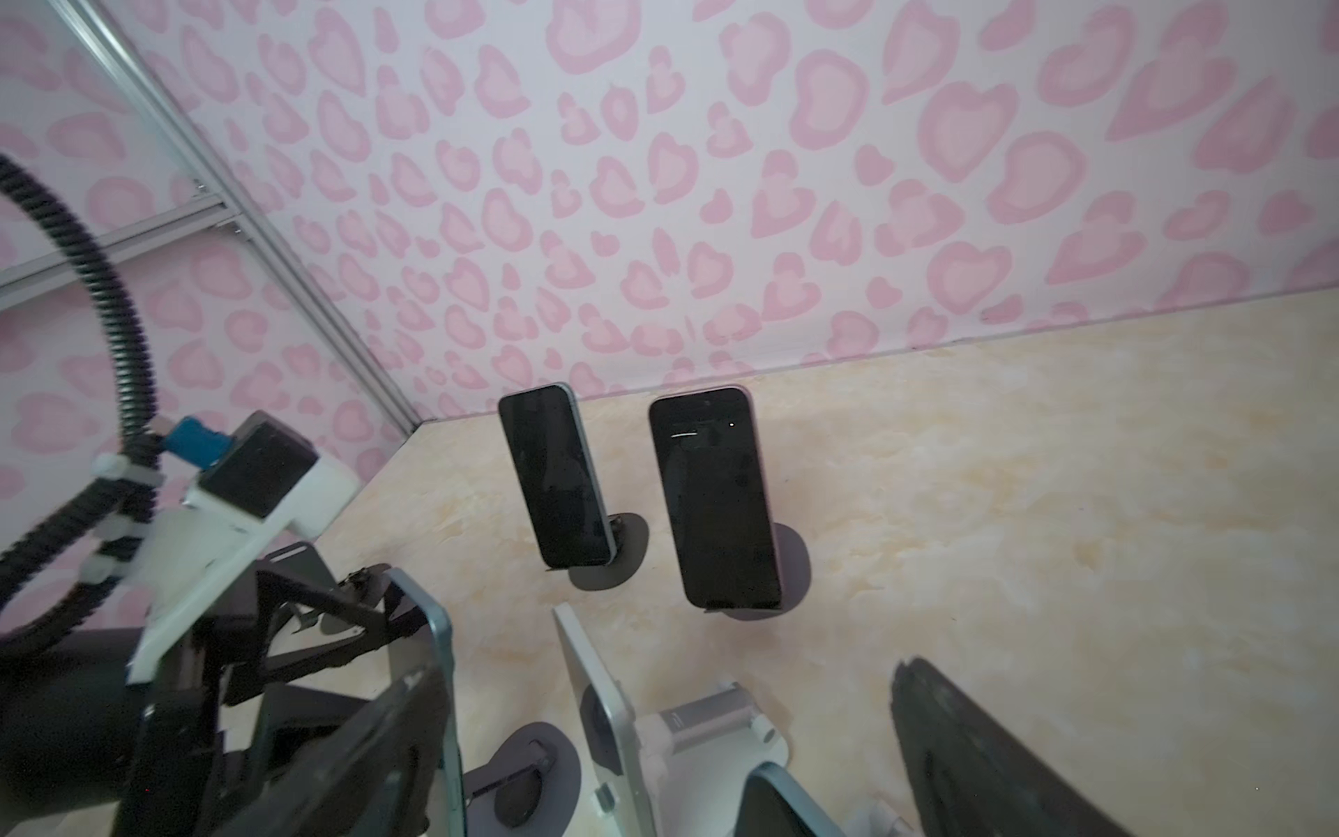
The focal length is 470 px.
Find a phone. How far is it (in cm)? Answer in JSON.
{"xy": [704, 431], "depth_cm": 30.2}
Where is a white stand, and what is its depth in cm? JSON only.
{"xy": [681, 739], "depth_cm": 24.7}
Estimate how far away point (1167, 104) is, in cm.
36.5
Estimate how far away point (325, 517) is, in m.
0.192
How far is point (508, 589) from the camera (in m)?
0.461
